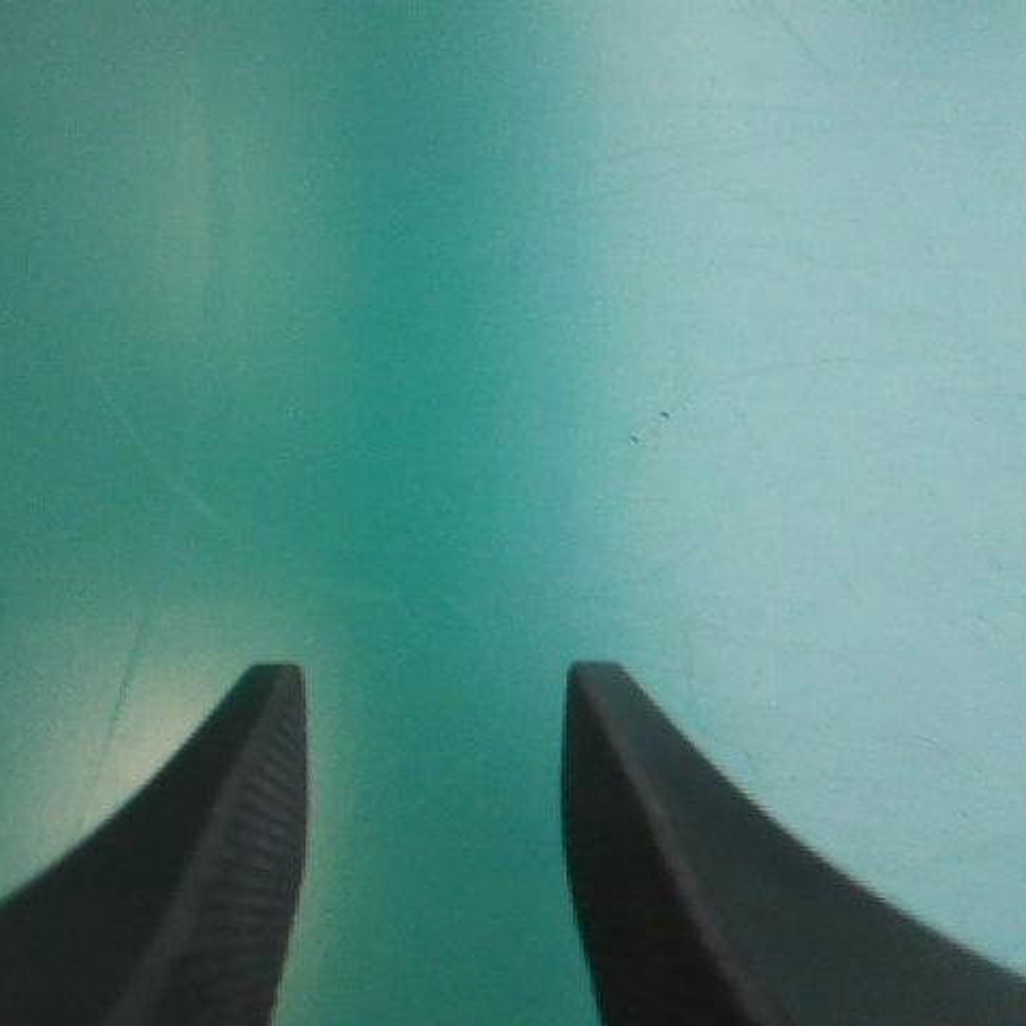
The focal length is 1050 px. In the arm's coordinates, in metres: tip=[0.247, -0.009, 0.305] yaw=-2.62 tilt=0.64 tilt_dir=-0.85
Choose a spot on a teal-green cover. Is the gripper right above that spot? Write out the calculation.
Teal-green cover: at (612, 321)
Going straight down, the gripper lands at: (550, 739)
Offset right in the picture ≈ 0.030 m
Offset up in the picture ≈ 0.143 m
Picture right, in the arm's axes = (cos(yaw), sin(yaw)) = (cos(-2.62), sin(-2.62)) = (-0.867, -0.498)
Picture up, in the arm's axes = (-sin(yaw), cos(yaw)) = (0.498, -0.867)
Move = offset right × picture right + offset up × picture up = 0.030 × (-0.867, -0.498) + 0.143 × (0.498, -0.867) = (0.045, -0.139) m
New position = tip + move = (0.247, -0.009) + (0.045, -0.139) = (0.292, -0.148) m
Length of the move = √(0.045² + (-0.139)²) = 0.146 m
Lined up (within 0.02 m)? 0.146 ≥ 0.02, so no
